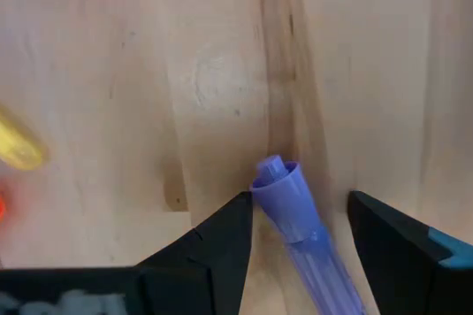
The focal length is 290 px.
Measured left/right from the fingertips, the yellow marker seen at (20, 151) sits 10.7 cm left.
Using the gripper's own axes, the move from the fingertips to the purple marker seen at (279, 188) is 1.0 cm left, 1.2 cm up and 1.0 cm back.
